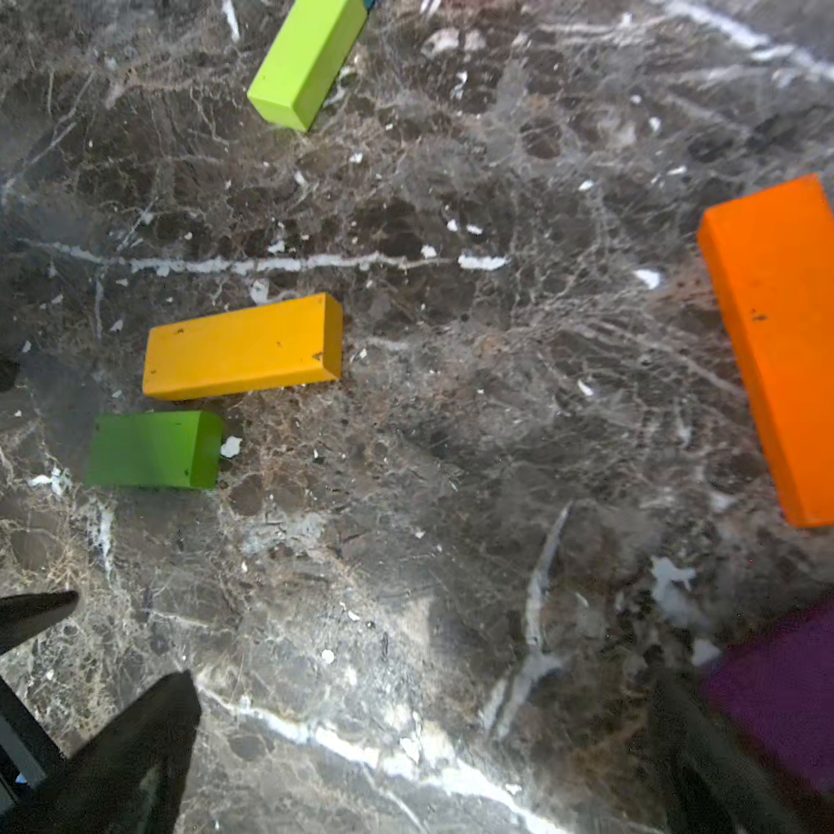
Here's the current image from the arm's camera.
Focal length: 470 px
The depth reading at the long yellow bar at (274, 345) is 0.18 m.
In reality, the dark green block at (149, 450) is 0.03 m wide.
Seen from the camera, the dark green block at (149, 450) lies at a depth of 0.20 m.
